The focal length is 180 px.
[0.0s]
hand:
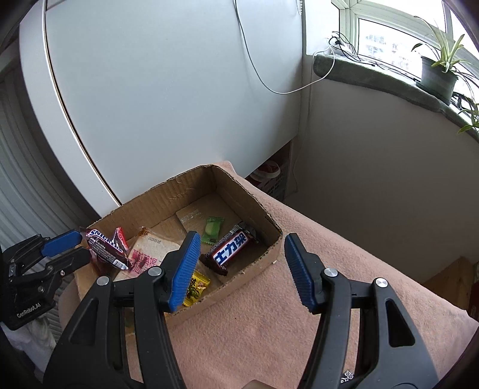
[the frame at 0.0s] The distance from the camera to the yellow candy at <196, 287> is 19.3 centimeters.
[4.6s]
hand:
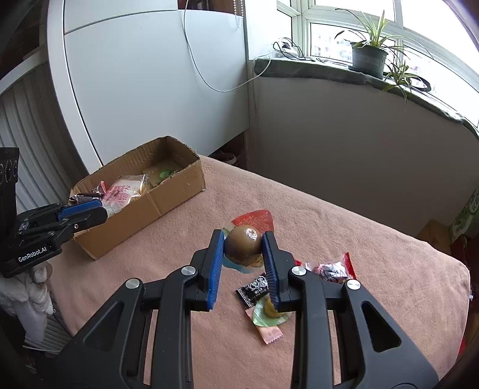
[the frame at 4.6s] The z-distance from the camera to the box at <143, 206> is 25.1 centimeters.
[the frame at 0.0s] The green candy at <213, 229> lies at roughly 25.4 centimeters from the camera.
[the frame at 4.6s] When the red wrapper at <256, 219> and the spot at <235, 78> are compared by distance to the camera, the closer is the red wrapper at <256, 219>.
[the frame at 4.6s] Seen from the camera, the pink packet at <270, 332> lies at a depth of 15.3 centimeters.
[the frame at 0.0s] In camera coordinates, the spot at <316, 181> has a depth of 73.2 centimeters.
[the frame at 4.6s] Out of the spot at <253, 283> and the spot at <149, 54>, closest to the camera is the spot at <253, 283>.
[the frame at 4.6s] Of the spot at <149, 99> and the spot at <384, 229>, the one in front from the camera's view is the spot at <384, 229>.
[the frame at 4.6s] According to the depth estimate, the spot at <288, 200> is 29.9 centimeters from the camera.
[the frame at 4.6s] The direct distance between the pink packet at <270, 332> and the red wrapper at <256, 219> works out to 13.5 centimeters.
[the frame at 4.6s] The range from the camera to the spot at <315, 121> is 61.4 centimeters.
